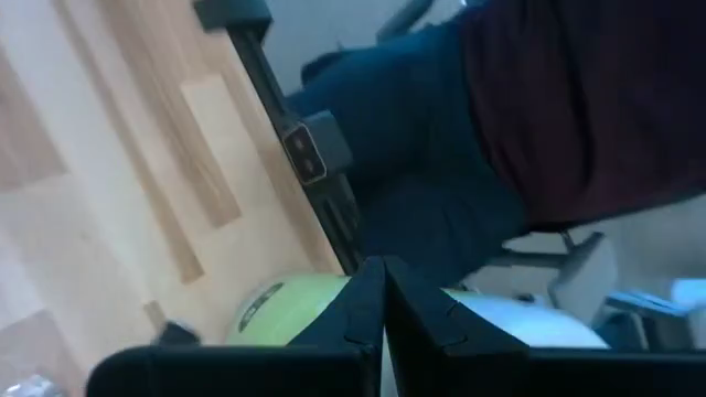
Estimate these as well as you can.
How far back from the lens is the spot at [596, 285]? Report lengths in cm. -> 58.1 centimetres
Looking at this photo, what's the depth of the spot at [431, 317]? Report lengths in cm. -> 6.7 centimetres
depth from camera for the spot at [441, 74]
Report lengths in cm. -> 55.5 centimetres
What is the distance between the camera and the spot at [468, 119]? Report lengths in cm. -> 55.4 centimetres
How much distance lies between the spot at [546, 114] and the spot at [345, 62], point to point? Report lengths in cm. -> 32.0 centimetres
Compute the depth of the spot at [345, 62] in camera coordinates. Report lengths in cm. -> 59.6 centimetres
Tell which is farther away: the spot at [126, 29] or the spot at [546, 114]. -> The spot at [546, 114]
